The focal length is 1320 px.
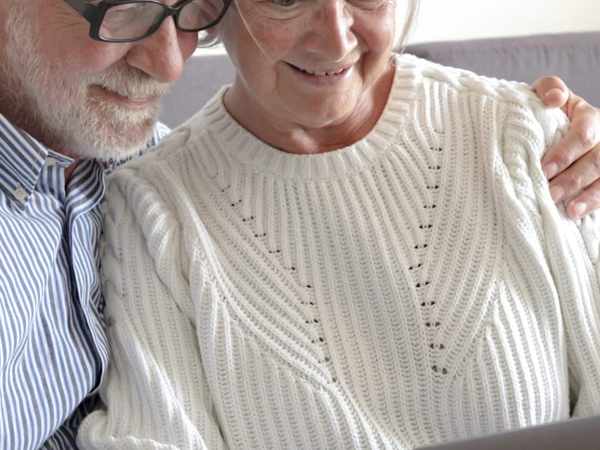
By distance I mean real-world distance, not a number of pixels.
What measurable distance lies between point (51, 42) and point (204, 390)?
0.38 metres

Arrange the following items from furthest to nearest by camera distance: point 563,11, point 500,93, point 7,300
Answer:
1. point 563,11
2. point 500,93
3. point 7,300

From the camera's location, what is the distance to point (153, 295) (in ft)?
4.57

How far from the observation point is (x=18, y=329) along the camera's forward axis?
1269mm

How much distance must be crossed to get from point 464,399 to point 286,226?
0.88 ft

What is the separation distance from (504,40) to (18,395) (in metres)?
1.45

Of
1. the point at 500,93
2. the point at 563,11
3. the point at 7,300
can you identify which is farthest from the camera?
the point at 563,11

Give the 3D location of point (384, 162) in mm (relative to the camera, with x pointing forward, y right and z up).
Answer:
(1471, 95, 70)

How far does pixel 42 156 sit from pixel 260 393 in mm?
322

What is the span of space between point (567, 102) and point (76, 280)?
0.60m

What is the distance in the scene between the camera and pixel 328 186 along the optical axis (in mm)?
1450

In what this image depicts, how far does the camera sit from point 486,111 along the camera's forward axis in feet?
4.92

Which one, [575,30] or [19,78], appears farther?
[575,30]

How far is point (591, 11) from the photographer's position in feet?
10.7

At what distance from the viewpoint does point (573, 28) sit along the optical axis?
3.23 meters

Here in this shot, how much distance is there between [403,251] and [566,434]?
0.43 m

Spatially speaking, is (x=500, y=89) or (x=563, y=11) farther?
(x=563, y=11)

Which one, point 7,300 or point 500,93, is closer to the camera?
point 7,300

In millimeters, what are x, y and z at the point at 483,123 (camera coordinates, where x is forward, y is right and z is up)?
(1489, 208, 115)

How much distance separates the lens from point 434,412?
1380mm

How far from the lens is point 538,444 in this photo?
39.8 inches

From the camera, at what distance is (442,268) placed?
1.41 metres

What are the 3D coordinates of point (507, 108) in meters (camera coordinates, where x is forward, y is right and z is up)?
(1.50, 0.24, 0.13)
